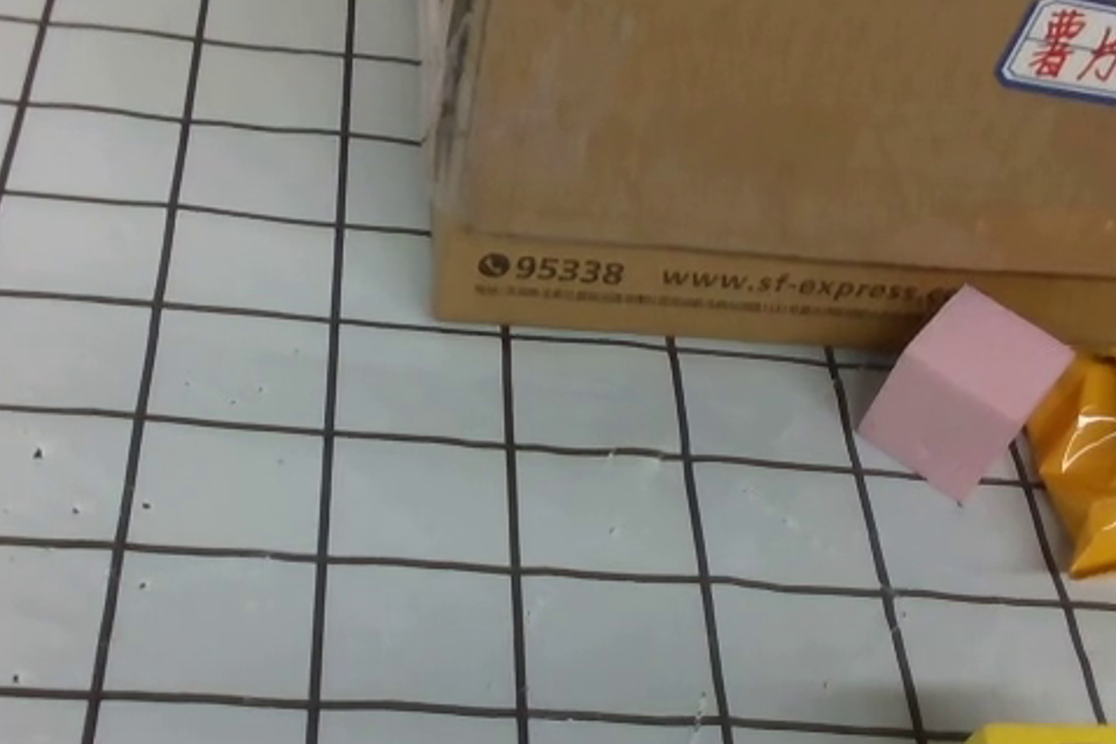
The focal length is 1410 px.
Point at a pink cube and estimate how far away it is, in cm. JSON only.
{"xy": [972, 376], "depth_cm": 36.6}
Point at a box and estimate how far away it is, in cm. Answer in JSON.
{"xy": [713, 129], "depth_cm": 34.0}
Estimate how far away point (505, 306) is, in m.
0.40
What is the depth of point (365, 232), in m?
0.42
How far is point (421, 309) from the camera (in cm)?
40.4
